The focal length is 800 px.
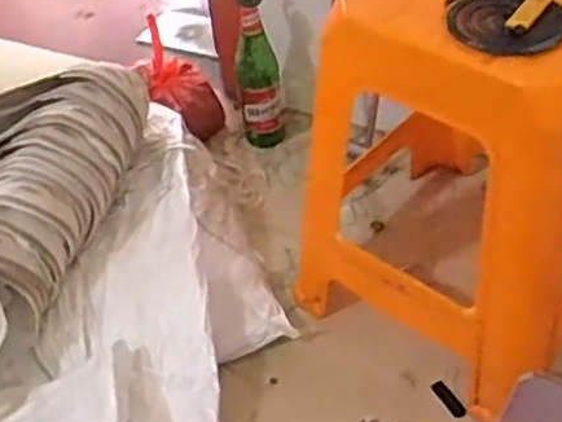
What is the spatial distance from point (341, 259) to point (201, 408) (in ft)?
0.840

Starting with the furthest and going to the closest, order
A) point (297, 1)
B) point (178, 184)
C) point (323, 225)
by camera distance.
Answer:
point (297, 1)
point (178, 184)
point (323, 225)

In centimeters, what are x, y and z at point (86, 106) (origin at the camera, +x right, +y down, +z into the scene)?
(-27.7, -14.8, 113.7)

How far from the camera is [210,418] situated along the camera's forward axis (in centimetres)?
98.0

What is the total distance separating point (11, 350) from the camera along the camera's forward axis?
41.79 inches

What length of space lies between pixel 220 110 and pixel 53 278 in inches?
20.94

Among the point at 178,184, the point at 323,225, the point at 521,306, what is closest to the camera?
the point at 521,306

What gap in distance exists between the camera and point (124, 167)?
1.177 metres

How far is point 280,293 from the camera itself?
1178 millimetres

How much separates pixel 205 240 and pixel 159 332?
0.546 ft

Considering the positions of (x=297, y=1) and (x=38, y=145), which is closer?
(x=38, y=145)

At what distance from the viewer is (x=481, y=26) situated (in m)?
0.771

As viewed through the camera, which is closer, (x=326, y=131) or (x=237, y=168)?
(x=326, y=131)

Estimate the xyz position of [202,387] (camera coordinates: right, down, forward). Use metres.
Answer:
(-0.097, 0.220, 1.000)

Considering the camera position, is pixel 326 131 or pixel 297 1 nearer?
pixel 326 131

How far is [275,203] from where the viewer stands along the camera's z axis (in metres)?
1.300

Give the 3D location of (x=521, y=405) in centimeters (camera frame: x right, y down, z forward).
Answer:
(26.2, 21.2, 86.6)

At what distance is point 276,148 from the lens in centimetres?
141.6

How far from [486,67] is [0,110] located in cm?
75.7

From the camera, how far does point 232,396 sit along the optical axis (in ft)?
3.306

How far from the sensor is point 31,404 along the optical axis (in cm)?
100.1

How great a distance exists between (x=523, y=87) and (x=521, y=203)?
0.144 metres

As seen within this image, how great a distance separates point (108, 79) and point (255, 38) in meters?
0.254
